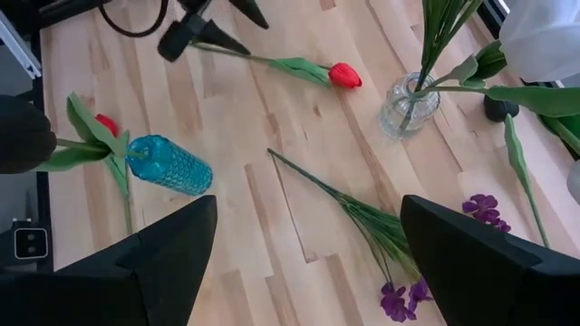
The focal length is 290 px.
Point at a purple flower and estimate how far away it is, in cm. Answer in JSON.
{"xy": [397, 311], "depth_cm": 31.9}
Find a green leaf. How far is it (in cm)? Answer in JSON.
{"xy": [299, 67], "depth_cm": 45.6}
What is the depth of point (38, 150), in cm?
15.4
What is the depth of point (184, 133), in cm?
46.1
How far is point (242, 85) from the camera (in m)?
0.467
